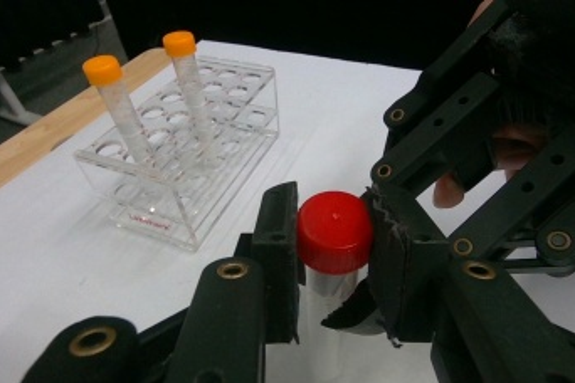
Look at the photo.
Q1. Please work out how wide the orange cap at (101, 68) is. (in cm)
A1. Best guess: 2.0 cm.

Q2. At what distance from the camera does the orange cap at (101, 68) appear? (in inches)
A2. Roughly 8.8 in.

